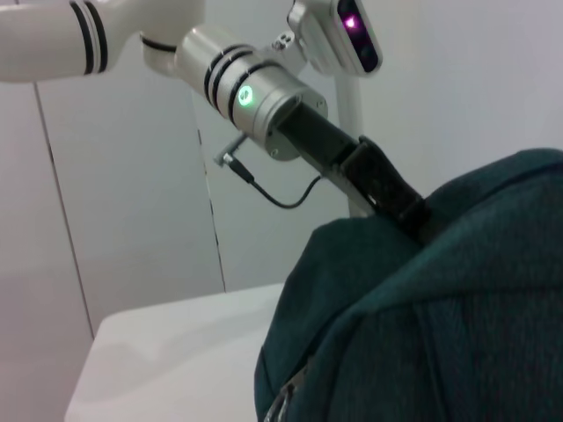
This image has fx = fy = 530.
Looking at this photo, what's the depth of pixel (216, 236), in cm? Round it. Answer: Roughly 145 cm.
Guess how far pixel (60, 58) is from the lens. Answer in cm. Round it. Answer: Roughly 43 cm.
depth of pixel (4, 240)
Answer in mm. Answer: Roughly 1421 mm.
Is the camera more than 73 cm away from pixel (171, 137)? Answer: Yes.
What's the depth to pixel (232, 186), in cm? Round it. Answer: Roughly 142 cm.
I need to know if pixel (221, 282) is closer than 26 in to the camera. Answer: No.
